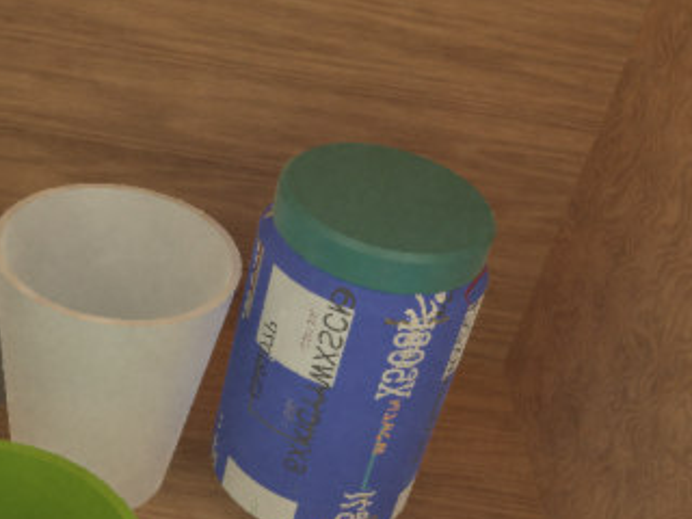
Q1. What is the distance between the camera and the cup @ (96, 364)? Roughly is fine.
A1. roughly 32 centimetres

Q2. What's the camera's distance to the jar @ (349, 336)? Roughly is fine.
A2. roughly 33 centimetres

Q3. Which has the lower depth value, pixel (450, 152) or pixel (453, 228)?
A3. pixel (453, 228)

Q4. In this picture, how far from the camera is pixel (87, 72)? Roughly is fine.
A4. roughly 41 centimetres

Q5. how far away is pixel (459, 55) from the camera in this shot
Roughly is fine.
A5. roughly 41 centimetres

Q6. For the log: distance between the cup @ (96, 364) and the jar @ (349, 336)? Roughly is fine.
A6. roughly 8 centimetres

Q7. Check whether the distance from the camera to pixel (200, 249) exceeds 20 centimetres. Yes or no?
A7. yes

